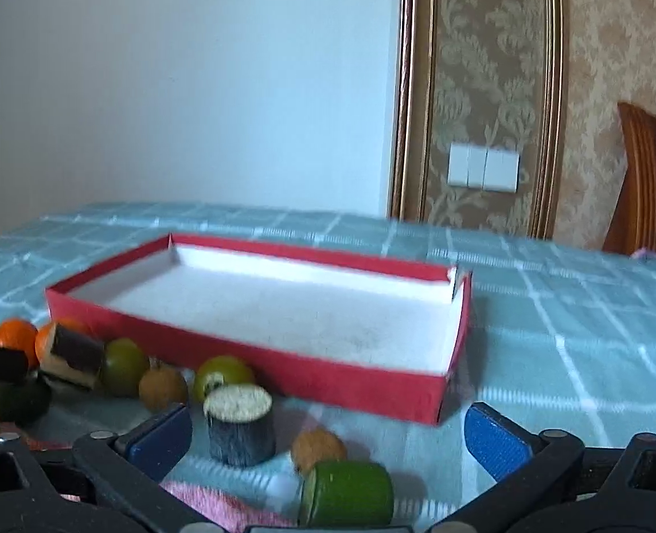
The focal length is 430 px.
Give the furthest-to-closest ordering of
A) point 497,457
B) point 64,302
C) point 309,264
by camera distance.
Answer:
point 309,264
point 64,302
point 497,457

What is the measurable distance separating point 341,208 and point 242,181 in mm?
244

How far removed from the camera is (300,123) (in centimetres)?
95.7

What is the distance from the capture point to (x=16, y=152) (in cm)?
92.8

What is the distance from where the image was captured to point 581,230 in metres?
1.02

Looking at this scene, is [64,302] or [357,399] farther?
[64,302]

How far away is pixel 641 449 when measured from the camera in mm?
67

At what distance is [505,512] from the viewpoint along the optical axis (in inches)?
2.24

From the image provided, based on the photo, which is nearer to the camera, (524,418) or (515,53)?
(524,418)

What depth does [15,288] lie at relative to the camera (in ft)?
1.25

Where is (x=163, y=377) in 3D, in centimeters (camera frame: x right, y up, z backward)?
(-9.1, -6.0, -21.8)

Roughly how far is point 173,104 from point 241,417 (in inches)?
36.93

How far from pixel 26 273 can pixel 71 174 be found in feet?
2.19

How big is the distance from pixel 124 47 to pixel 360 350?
0.99m

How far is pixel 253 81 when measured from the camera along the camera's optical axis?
92.2 centimetres

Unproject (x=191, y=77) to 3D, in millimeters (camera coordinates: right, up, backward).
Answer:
(-319, 452, -911)

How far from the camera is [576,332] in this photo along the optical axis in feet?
1.13
